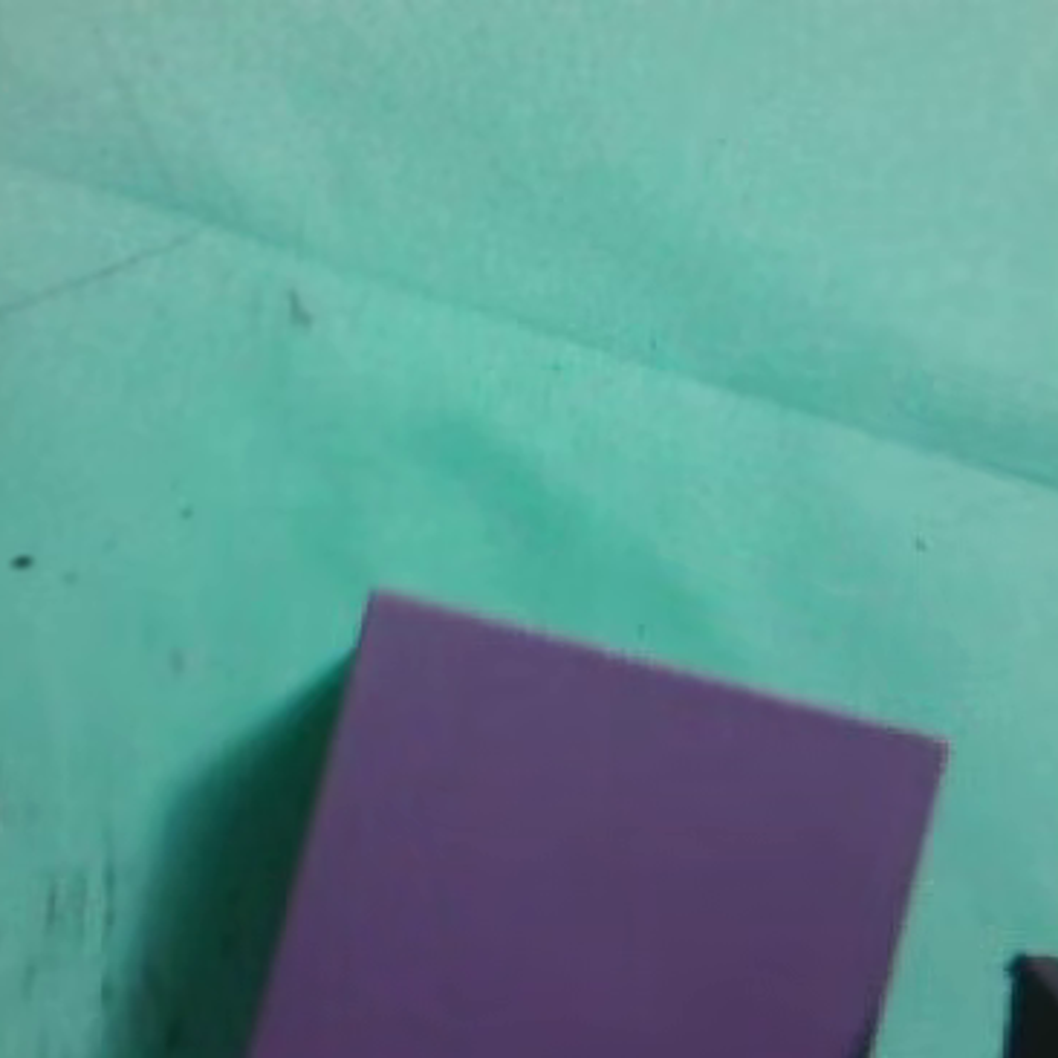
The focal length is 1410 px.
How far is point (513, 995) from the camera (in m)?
0.14
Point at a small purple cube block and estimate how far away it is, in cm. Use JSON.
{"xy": [585, 987], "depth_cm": 13.5}
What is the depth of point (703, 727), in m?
0.14
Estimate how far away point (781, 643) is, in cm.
19.4
